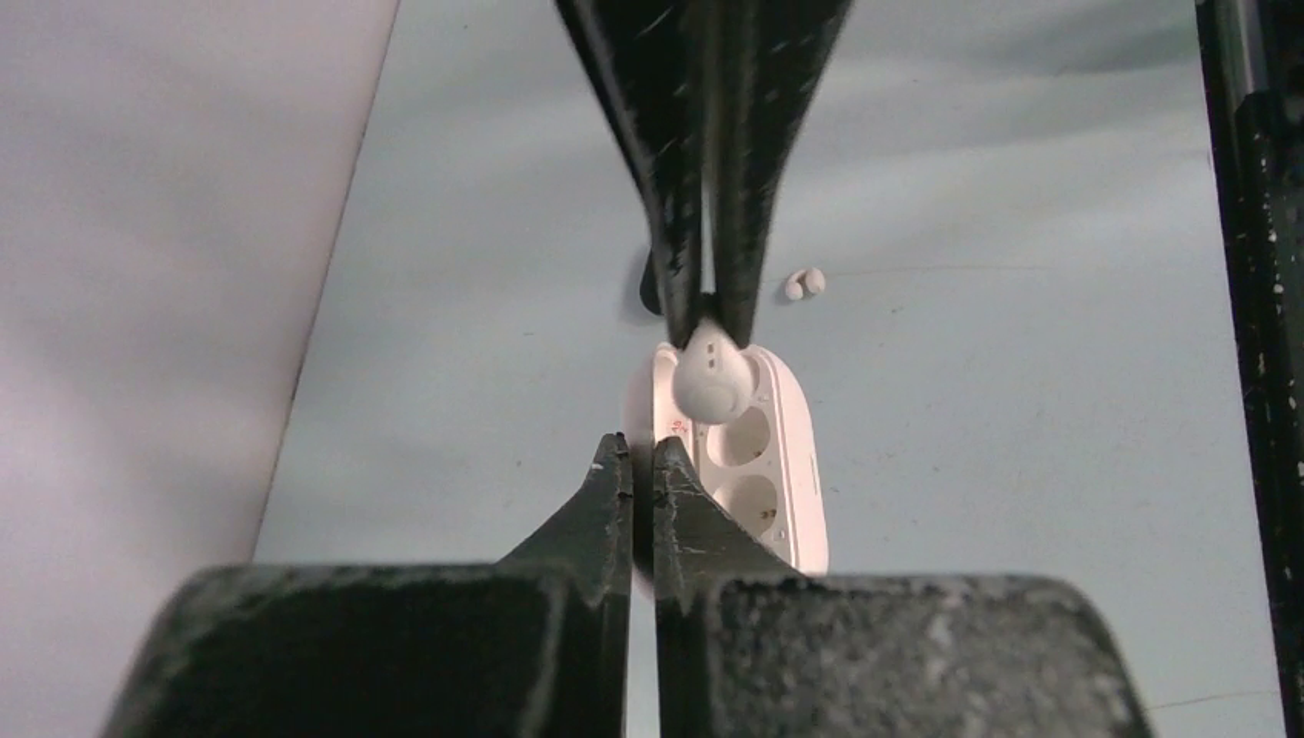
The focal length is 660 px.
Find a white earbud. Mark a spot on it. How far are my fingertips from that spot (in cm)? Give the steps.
Where the fingertips would meet: at (649, 455), depth ≈ 14.9 cm
White earbud: at (712, 383), depth ≈ 12.7 cm
Forward = object depth - fingertip depth = 12.7 - 14.9 = -2.2 cm
Right of the fingertips ≈ 1.2 cm
Down from the fingertips ≈ -1.6 cm
Straight-line distance = √(forward² + right² + down²) = √((-2.2)² + 1.2² + (-1.6)²) = 3.0 cm
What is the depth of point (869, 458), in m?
0.422
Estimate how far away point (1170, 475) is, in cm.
36.6
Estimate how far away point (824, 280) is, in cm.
46.5
